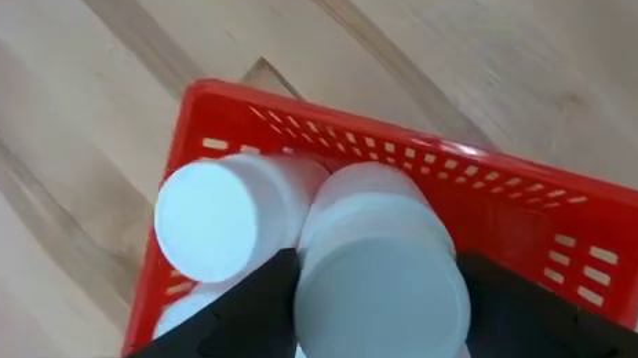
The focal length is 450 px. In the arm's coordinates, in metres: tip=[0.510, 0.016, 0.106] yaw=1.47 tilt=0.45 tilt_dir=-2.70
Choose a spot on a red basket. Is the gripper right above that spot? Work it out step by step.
Red basket: at (572, 229)
Where the gripper would land: (380, 269)
Gap right in the image ≈ 0.062 m
Gap up in the image ≈ 0.006 m
Image right, in the arm's axes = (cos(yaw), sin(yaw)) = (cos(1.47), sin(1.47)) = (0.101, 0.995)
Image up, in the arm's axes = (-sin(yaw), cos(yaw)) = (-0.995, 0.101)
Move = gap right × image right + gap up × image up = 0.062 × (0.101, 0.995) + 0.006 × (-0.995, 0.101) = (0.000, 0.062) m
New position = tip + move = (0.510, 0.016) + (0.000, 0.062) = (0.510, 0.078) m
Distance to move = √(0.000² + 0.062²) = 0.062 m
Lined up (within 0.02 m)? 0.062 ≥ 0.02, so no
